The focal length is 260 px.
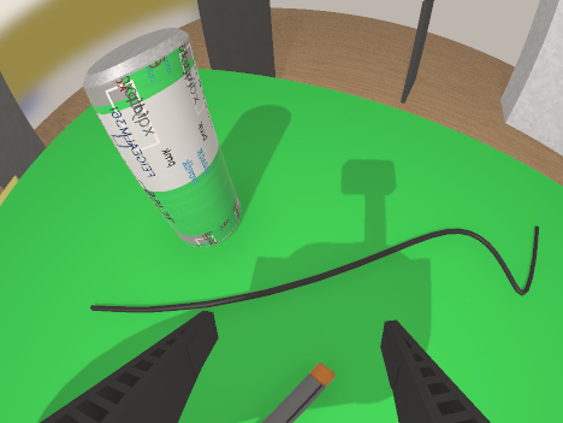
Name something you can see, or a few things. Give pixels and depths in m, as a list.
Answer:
- marker [279, 418]: 0.105 m
- can [166, 133]: 0.104 m

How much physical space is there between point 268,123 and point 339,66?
2.234 metres

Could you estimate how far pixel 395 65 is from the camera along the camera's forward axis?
2081mm

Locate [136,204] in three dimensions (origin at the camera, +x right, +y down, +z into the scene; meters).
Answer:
(-0.134, -0.007, 0.216)

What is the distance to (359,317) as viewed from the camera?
0.143 m

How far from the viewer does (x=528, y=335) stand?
0.357 feet

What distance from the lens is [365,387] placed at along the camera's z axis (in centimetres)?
11.8

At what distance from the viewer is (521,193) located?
179mm

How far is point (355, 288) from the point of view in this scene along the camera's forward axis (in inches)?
6.05

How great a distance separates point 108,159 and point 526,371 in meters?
0.442

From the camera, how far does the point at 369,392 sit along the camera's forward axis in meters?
0.116

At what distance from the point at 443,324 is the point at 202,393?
15.4 cm

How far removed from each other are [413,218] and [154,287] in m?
0.197

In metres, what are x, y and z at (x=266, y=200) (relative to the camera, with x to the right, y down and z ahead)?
(-0.012, -0.008, 0.201)

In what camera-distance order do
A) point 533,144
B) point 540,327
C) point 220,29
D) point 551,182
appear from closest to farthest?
point 540,327, point 551,182, point 220,29, point 533,144

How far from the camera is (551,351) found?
0.095 m

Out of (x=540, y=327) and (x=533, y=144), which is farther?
(x=533, y=144)
